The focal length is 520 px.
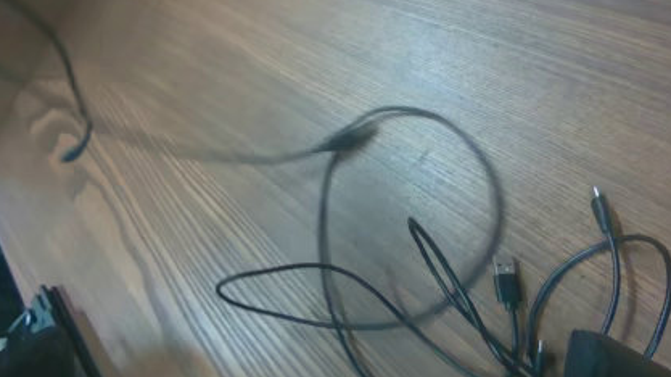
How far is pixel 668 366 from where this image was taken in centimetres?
27.7

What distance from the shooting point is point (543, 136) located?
1.133 ft

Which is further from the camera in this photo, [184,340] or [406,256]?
[184,340]

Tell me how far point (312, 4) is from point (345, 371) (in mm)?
339

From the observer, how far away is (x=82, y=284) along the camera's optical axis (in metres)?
0.595

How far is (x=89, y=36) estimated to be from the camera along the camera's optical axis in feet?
2.513

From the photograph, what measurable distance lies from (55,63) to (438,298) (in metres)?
0.733

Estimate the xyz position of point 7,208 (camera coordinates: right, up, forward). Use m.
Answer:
(-0.486, -0.030, 0.759)

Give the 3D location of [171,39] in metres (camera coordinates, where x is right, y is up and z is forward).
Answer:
(-0.204, 0.185, 0.635)

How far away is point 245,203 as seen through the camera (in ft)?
1.585

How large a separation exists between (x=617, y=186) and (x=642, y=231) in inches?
1.17

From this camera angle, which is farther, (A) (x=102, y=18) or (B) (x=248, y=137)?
(A) (x=102, y=18)

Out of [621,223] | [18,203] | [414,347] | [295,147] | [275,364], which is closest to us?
[621,223]

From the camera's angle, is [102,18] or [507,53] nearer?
[507,53]

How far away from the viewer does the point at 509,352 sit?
0.322 meters

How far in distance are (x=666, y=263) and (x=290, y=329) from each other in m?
0.262

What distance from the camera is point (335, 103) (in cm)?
45.5

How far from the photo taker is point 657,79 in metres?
0.316

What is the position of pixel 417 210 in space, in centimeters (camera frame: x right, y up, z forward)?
(5.9, -1.5, 38.2)

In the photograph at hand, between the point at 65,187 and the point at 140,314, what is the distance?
0.845 ft

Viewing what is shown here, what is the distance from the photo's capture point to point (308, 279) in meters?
0.420

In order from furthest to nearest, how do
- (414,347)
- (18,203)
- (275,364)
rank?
(18,203), (275,364), (414,347)

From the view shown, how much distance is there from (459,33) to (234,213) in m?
0.254
